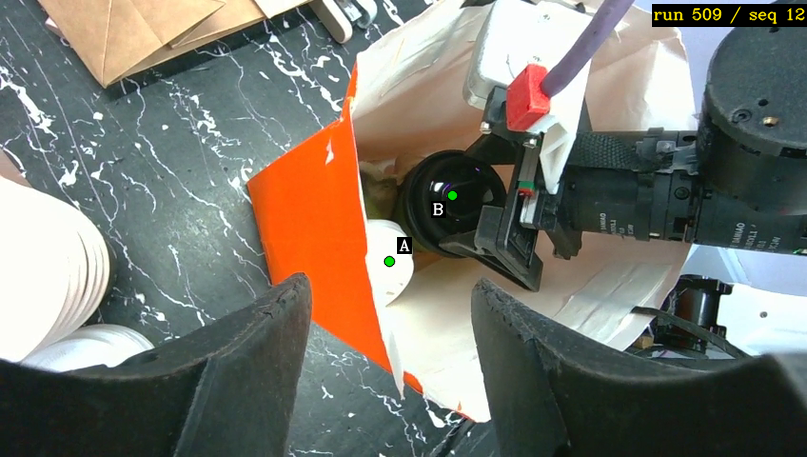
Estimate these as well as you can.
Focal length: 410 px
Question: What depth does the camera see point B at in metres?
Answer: ~0.321 m

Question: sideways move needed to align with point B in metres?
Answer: 0.046 m to the right

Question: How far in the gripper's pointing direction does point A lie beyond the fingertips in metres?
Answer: ~0.099 m

